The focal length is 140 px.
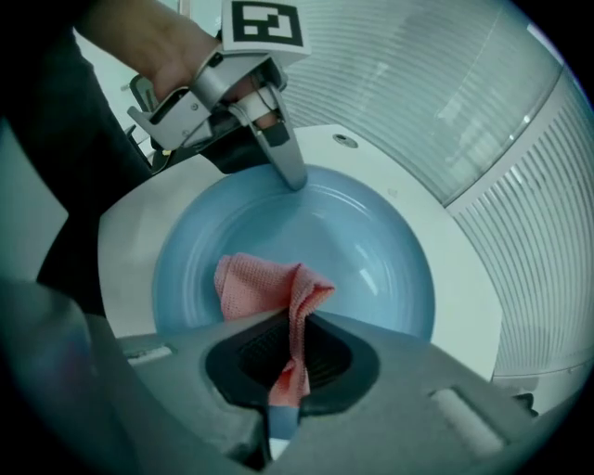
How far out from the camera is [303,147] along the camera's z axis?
241 millimetres

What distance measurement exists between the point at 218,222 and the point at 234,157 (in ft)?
0.257

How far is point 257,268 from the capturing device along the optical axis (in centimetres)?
11.7

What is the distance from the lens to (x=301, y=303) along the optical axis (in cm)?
9.4

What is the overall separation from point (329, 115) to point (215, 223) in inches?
19.81

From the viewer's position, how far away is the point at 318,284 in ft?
0.321

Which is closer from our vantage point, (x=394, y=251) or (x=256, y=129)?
(x=256, y=129)

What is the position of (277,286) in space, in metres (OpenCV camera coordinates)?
(-0.019, 0.041, 0.114)

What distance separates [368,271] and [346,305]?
4.5cm

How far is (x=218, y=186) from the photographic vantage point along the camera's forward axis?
117 mm

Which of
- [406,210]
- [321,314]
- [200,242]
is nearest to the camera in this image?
[321,314]

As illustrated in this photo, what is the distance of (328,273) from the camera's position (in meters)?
0.137

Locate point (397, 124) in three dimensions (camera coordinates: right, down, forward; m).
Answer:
(0.258, -0.296, 0.259)

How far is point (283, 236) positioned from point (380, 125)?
1.379 feet

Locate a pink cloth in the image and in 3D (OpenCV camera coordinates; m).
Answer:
(264, 283), at (-0.029, 0.039, 0.115)

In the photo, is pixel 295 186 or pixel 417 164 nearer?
pixel 295 186

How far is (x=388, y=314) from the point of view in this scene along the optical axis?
0.412 ft

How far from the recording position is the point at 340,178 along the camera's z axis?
0.155 m
